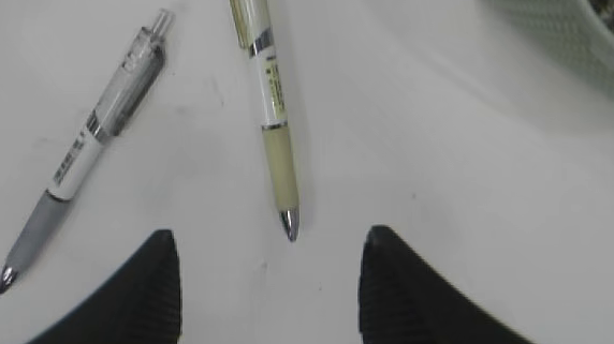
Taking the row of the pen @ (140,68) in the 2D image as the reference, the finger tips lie below it.
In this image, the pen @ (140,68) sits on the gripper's left.
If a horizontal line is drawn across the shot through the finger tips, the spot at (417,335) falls below it.
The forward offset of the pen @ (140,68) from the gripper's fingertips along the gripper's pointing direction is 11.9 cm.
